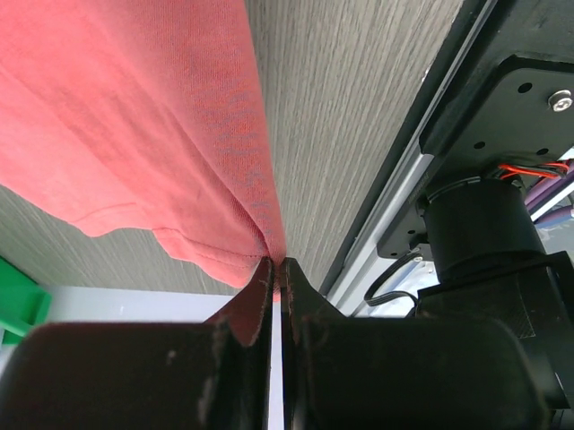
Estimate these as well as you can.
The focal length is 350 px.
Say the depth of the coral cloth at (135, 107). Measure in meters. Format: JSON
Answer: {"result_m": 0.177}
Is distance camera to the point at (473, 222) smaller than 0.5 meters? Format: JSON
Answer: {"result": true}
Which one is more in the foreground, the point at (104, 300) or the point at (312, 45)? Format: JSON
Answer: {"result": "point at (312, 45)"}
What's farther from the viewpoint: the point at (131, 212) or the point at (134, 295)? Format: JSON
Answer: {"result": "point at (134, 295)"}
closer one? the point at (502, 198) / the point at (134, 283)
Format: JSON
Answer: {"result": "point at (502, 198)"}
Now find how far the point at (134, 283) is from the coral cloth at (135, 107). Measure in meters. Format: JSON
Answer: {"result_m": 0.296}
